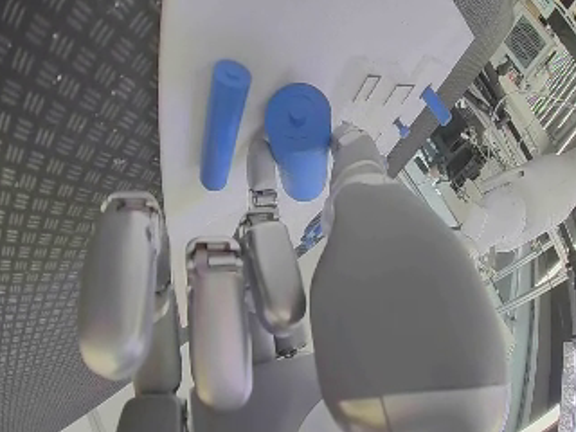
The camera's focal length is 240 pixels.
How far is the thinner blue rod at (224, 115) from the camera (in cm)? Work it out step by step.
Actual size: about 4.9 cm
Opposite edges: (212, 190), (233, 62)
Apparent size = sqrt((233 - 212)^2 + (190 - 62)^2) = 130 px
Depth = focal length * actual size / apparent size = 240 * 4.9 / 130 = 9.0 cm
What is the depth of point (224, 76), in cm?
7.7
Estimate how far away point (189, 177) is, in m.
0.116
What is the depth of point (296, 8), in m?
0.086
